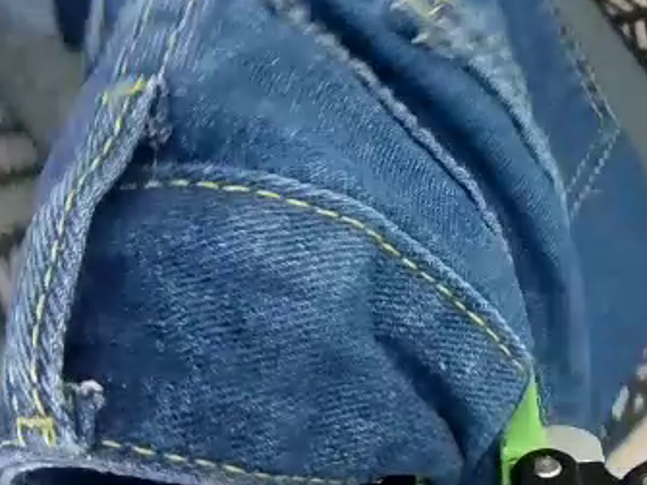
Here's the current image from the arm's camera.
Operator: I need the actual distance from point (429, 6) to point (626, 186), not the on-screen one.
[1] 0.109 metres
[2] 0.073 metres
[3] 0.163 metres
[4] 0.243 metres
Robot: [3]
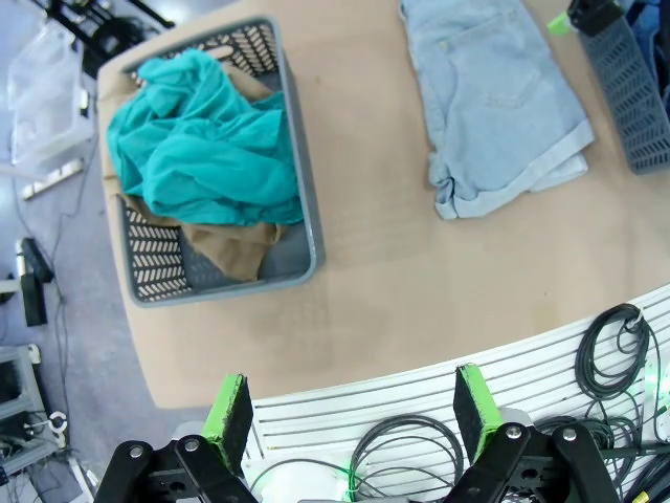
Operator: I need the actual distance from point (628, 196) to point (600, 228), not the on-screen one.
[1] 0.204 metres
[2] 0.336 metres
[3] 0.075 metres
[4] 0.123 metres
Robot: [3]
